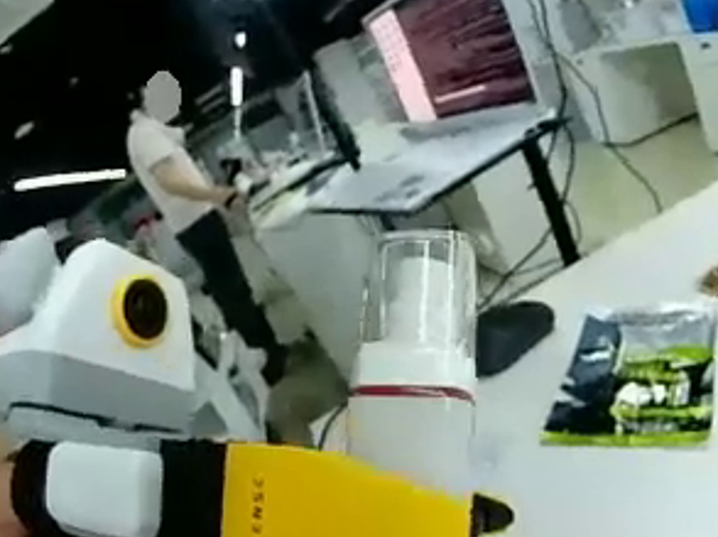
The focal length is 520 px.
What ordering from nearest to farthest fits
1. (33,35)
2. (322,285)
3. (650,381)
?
(650,381) < (322,285) < (33,35)

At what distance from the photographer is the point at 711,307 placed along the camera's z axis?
0.343m

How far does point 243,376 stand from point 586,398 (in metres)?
1.260

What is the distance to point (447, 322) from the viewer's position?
0.367ft

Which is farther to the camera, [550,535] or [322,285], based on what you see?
[322,285]

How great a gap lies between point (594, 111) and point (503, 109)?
307.0 centimetres

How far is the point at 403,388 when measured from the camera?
0.104 meters

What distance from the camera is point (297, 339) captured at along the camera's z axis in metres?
2.569

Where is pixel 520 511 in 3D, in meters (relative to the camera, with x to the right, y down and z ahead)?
(0.096, 0.141, 0.271)

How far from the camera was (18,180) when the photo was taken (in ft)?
12.986

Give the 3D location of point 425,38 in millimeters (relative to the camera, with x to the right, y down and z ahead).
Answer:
(92, -357, 733)

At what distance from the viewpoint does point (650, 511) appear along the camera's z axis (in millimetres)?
223

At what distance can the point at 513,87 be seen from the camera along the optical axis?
625 millimetres

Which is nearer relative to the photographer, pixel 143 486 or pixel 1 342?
pixel 143 486

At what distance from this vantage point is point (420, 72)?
79.0 cm

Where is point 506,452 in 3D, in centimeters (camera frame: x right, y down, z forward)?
(9.9, 12.2, 32.2)

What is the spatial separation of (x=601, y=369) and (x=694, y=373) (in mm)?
73

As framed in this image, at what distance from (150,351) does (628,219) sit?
2414 mm

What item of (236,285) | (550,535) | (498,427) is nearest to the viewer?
(550,535)

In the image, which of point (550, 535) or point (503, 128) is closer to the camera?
point (550, 535)

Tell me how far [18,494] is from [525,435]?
308 millimetres

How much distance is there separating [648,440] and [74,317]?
0.995ft

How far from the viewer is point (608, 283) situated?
0.452 meters
